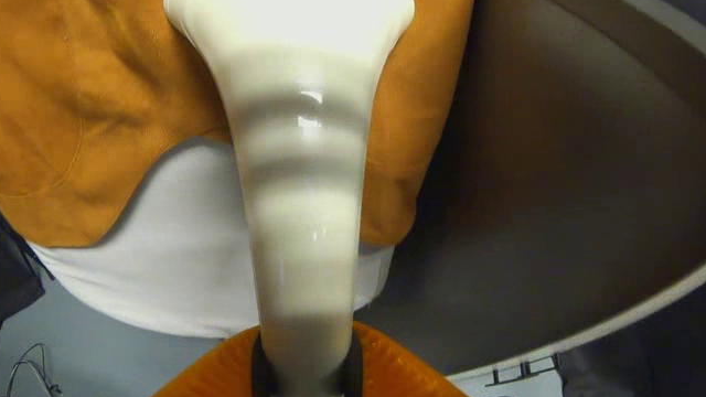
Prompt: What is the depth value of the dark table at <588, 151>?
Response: 10 centimeters

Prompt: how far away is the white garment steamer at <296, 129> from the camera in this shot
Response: 11 centimeters

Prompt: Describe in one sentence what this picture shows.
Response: A glossy white tapered object sits between orange gripper fingers, above orange-brown fabric, a smooth white shape and a dark surface with a pale curved rim.

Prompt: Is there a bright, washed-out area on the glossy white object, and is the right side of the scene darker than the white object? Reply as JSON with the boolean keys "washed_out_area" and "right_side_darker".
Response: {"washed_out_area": true, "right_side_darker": true}

